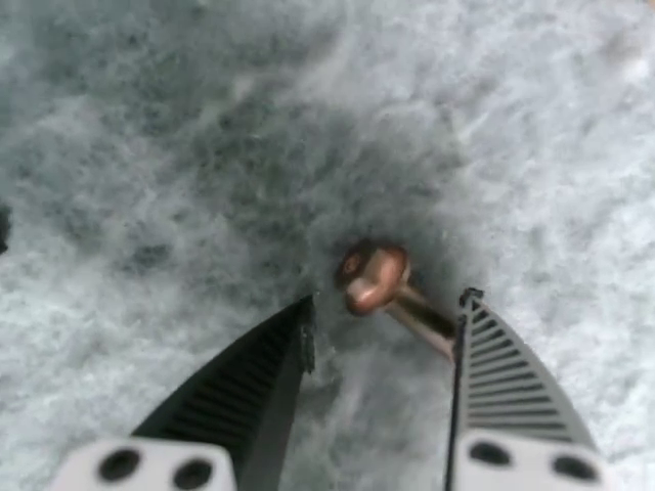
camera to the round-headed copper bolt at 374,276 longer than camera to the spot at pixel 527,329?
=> No.
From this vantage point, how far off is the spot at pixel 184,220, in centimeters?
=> 11.5
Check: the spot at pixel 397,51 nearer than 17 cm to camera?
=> Yes.
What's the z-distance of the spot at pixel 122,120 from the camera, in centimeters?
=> 10.6
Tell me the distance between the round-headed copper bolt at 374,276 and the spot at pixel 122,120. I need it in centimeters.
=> 7.0
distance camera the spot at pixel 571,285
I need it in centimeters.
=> 14.3
